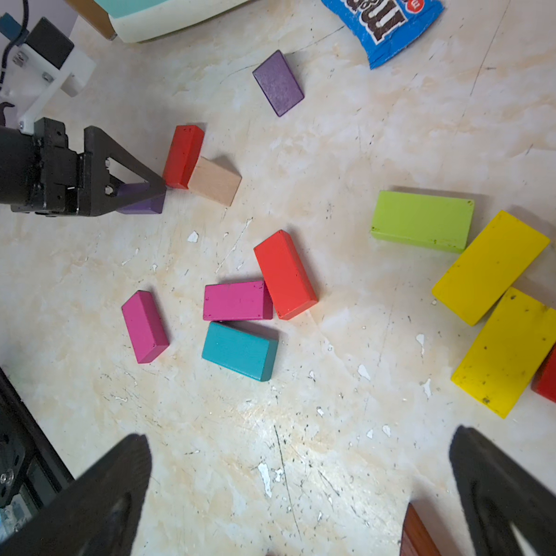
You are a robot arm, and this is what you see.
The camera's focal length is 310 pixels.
Relative to the camera, the tan block at pixel (215,180) sits at a depth of 29.0 cm.
The lone magenta block at pixel (144,326) and the speckled yellow block at pixel (509,352) are 28.9 cm apart.
The estimated width of the tan block at pixel (215,180) is 4.1 cm.
The physical length of the speckled yellow block at pixel (509,352) comes to roughly 6.0 cm.
Of the on-edge red block at pixel (182,154) and the central magenta block at pixel (236,300), the lower depth value goes to the central magenta block.
Seen from the camera, the speckled yellow block at pixel (509,352) lies at a depth of 17.1 cm.
